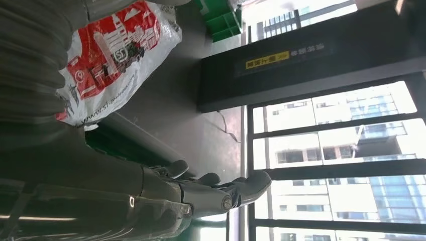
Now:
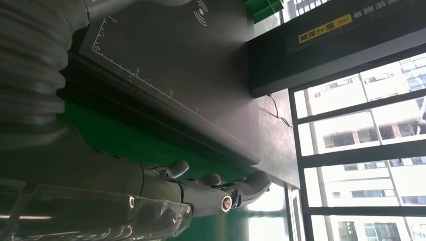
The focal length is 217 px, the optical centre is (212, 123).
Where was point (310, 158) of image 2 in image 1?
[263, 171]
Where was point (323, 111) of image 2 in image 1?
[278, 128]
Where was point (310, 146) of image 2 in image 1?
[263, 160]
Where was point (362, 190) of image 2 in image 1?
[306, 204]
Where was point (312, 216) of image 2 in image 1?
[257, 227]
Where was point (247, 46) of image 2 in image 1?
[201, 64]
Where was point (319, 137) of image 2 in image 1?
[272, 152]
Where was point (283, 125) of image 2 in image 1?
[231, 140]
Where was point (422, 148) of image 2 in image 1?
[355, 170]
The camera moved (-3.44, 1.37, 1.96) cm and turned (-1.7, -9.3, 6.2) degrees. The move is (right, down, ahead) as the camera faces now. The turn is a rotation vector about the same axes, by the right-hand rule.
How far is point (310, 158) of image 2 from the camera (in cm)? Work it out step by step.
In image 1: (263, 171)
Lens distortion: small
Without the rotation = (263, 171) rotated by (1.7, 9.3, -6.2) degrees = (306, 159)
Disparity in x = 306 − 310 = -4 px, too small to triangulate
Depth ≈ 195.4 cm
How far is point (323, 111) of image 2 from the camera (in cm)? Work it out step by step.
In image 1: (278, 128)
Lens distortion: small
Without the rotation = (278, 128) rotated by (1.7, 9.3, -6.2) degrees = (319, 112)
Disparity in x = 319 − 323 = -4 px, too small to triangulate
Depth ≈ 208.6 cm
